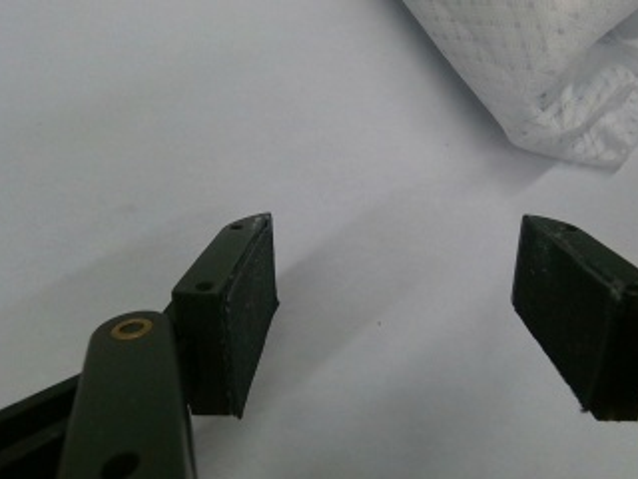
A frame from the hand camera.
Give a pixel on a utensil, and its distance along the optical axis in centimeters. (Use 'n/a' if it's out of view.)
n/a
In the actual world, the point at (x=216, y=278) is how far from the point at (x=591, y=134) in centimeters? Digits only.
16.6
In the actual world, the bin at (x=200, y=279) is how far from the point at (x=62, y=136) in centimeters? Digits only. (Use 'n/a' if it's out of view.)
n/a
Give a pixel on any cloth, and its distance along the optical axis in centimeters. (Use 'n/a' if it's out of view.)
(x=569, y=90), 15.6 centimetres
